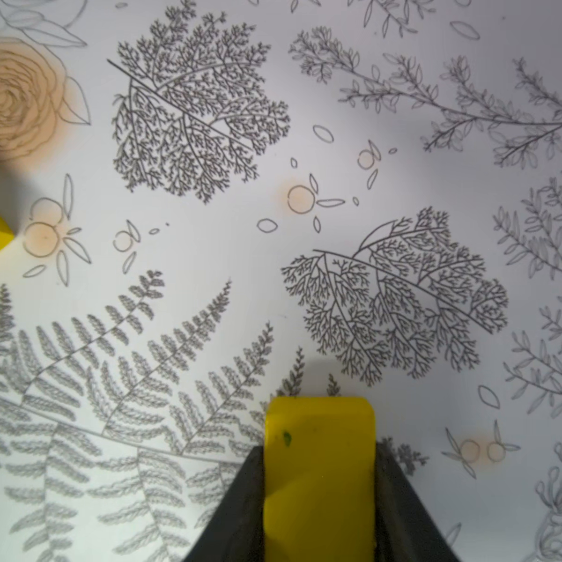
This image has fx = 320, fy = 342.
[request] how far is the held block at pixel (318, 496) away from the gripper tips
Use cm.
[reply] Close to 1.7 cm.
